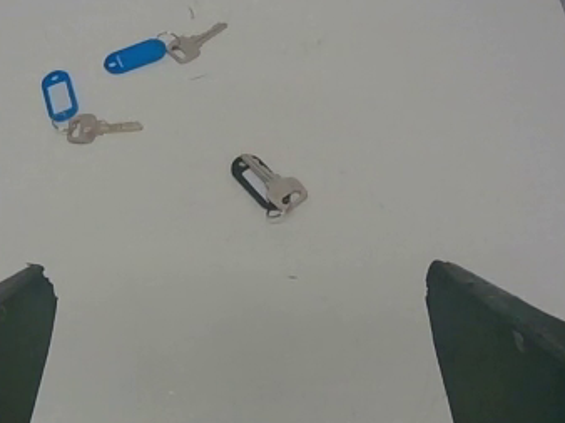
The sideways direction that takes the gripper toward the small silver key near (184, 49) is left.
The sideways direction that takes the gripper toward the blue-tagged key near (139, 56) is left.
